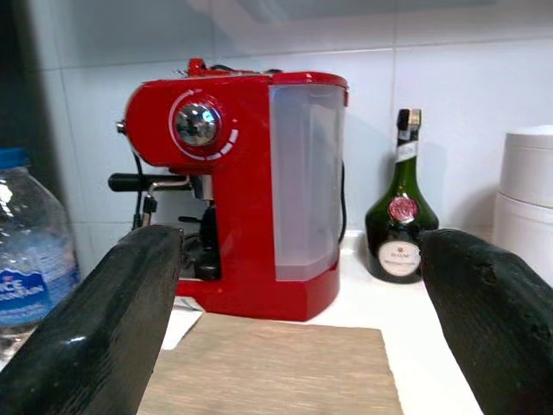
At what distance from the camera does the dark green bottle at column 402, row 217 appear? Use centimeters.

About 46.0 cm.

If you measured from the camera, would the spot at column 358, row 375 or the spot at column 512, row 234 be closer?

The spot at column 358, row 375.

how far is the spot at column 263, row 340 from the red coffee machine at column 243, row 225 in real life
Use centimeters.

About 12.4 cm.

